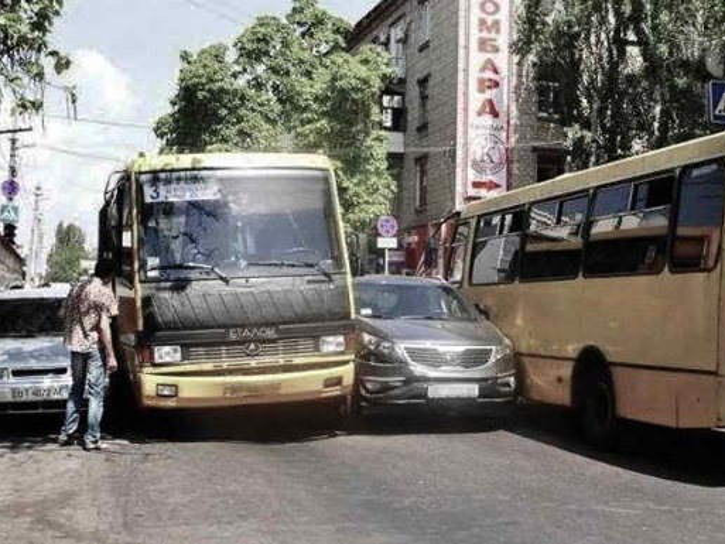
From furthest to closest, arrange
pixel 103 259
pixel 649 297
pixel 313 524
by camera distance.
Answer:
pixel 103 259 → pixel 649 297 → pixel 313 524

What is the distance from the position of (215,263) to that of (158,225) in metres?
0.70

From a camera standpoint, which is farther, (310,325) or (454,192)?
(454,192)

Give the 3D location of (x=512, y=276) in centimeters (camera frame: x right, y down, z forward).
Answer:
(175, 5, 1186)

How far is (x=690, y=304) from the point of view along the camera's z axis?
7.96 m

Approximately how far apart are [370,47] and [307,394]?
25573mm

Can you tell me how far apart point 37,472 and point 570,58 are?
22308mm

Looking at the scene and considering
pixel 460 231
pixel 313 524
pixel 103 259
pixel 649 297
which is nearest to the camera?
pixel 313 524

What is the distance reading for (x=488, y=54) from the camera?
104 feet

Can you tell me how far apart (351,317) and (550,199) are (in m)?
2.69

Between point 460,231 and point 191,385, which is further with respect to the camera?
point 460,231

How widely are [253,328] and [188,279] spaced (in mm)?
777

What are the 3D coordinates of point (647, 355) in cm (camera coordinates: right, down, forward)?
(240, 70, 860)

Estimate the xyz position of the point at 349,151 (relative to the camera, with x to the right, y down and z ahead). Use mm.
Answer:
(-415, -3913, 33030)

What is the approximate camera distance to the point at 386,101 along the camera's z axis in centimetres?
3903

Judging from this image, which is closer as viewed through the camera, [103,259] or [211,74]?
[103,259]

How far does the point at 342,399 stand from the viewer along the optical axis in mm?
10732

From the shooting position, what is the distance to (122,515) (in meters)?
6.51

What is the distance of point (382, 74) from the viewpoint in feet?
109

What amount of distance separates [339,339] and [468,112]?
2336cm

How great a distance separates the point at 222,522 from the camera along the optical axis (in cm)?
626

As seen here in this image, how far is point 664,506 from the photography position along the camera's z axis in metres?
6.92

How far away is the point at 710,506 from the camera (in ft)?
22.9
